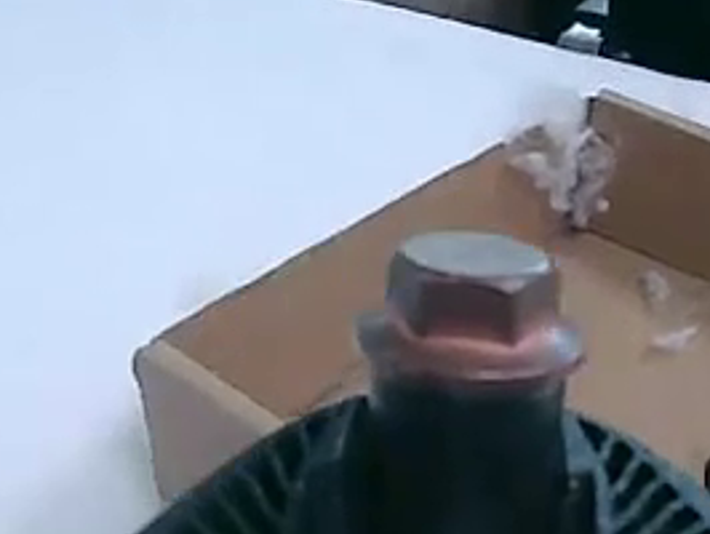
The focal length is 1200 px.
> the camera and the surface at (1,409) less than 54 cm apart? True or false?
True
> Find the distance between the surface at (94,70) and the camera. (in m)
0.433
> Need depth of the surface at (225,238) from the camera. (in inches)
13.3
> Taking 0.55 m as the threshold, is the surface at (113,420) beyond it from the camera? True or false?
False
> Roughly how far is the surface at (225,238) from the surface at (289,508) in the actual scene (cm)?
23.0
